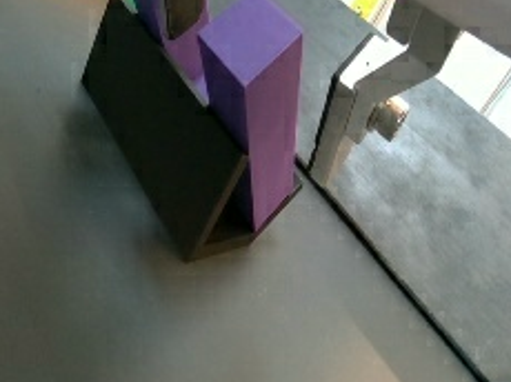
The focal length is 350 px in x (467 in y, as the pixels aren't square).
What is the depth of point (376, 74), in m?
0.10
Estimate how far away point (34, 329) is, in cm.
10.1
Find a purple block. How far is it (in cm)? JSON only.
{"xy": [252, 54], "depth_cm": 13.1}
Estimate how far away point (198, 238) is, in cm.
16.0
